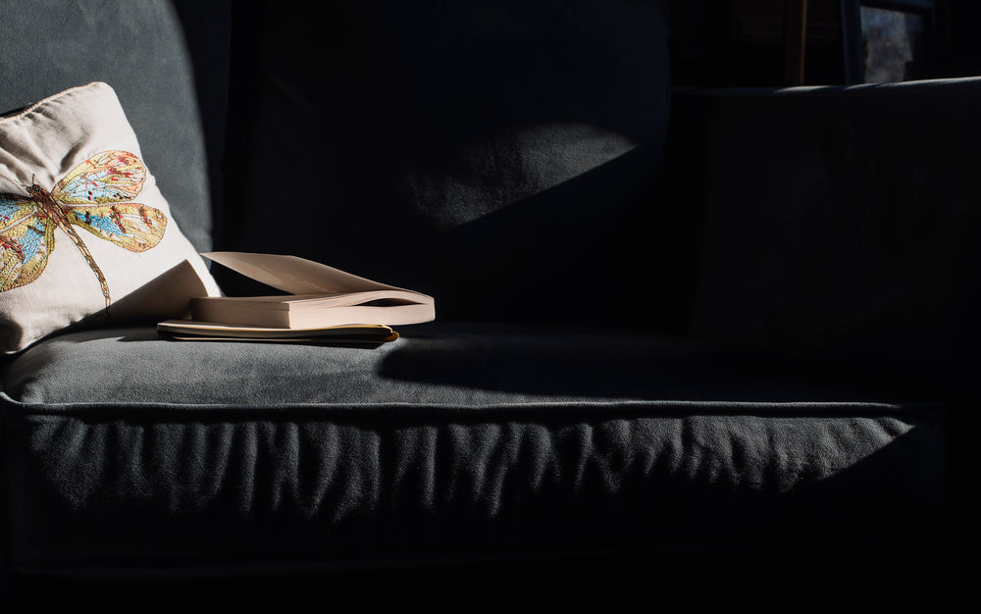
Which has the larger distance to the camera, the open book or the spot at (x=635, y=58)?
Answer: the spot at (x=635, y=58)
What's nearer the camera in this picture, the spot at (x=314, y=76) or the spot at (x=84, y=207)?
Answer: the spot at (x=84, y=207)
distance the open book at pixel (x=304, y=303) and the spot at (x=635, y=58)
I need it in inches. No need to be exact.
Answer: 19 inches
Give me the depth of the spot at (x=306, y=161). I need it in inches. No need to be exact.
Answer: 41 inches
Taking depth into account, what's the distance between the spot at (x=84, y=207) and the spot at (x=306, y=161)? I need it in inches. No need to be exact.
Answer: 10 inches
